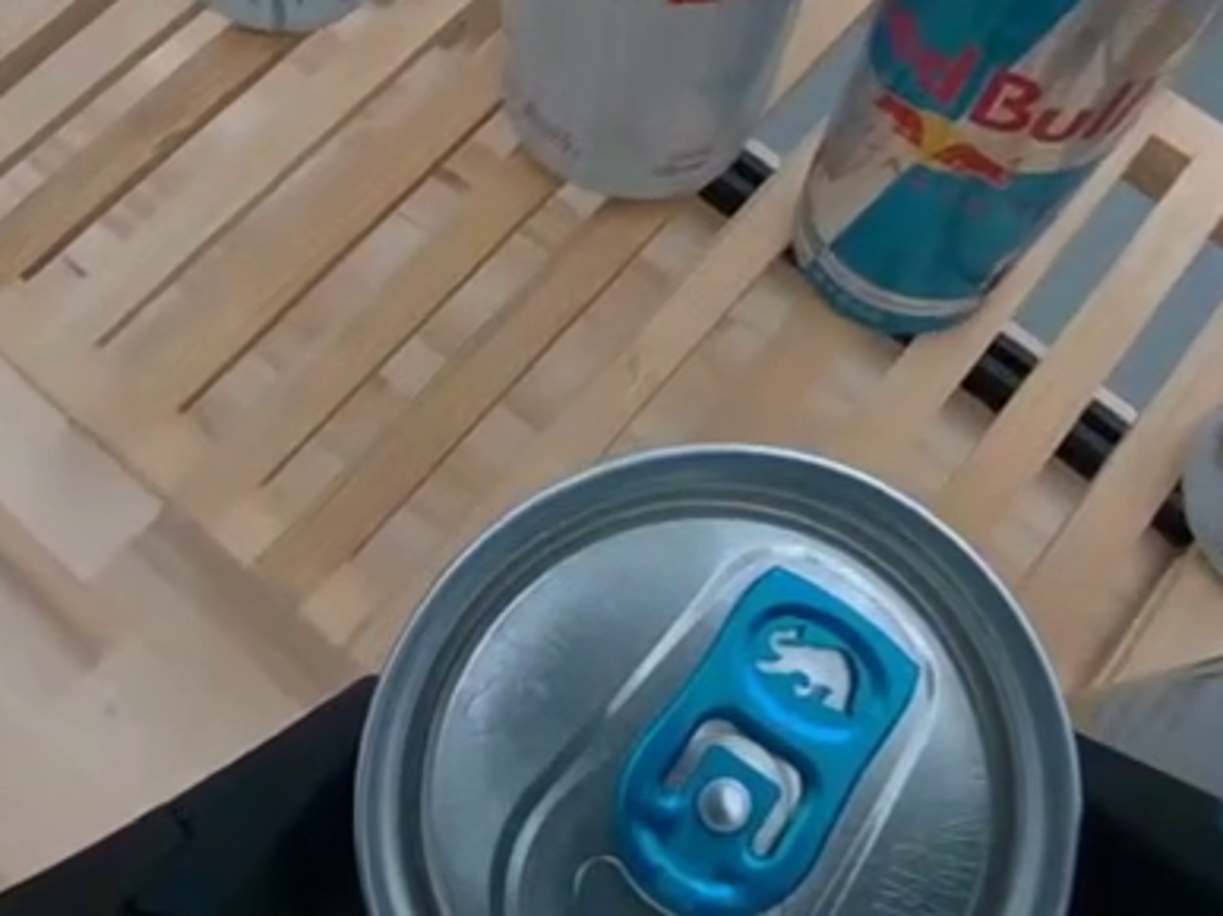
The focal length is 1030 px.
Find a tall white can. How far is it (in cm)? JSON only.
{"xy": [649, 39], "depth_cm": 20.1}
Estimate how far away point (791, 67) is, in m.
0.275
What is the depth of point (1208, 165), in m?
0.263
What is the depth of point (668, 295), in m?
0.252
